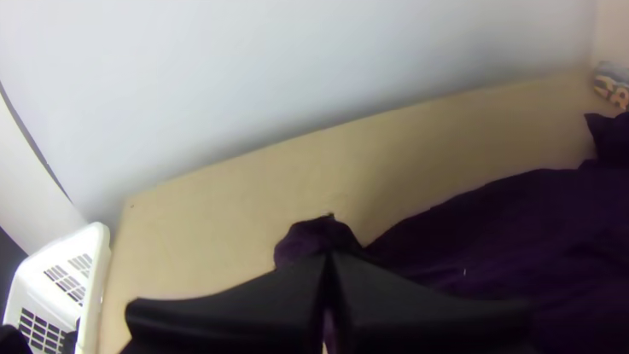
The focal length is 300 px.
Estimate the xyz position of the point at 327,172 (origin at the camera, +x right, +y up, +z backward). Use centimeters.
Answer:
(1.7, 0.6, -38.7)

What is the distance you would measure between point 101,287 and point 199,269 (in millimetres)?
175

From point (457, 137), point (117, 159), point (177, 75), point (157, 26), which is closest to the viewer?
point (457, 137)

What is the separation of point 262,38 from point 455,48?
0.443m

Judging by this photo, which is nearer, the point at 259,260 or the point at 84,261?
the point at 259,260

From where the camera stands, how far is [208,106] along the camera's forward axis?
1.975ft

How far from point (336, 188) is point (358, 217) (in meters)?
0.056

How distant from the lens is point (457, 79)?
0.651 metres

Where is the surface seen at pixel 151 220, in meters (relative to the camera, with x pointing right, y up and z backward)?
(-0.249, -0.065, -0.396)

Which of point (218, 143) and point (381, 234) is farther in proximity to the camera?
point (218, 143)

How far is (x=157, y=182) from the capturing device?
69.5 cm

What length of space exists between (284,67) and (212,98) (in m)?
0.169

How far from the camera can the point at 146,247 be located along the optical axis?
358mm

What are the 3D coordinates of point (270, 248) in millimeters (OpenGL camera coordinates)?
(-48, -79, -317)

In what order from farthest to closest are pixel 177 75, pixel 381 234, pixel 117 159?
pixel 117 159, pixel 177 75, pixel 381 234

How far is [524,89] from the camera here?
44.4cm

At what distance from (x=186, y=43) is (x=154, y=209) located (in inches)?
12.88

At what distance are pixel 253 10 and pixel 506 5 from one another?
605 mm

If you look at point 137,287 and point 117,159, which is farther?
point 117,159

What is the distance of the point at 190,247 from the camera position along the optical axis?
342 millimetres

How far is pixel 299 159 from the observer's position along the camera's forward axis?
418 mm

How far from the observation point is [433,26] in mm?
559

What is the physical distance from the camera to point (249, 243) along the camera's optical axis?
0.328m
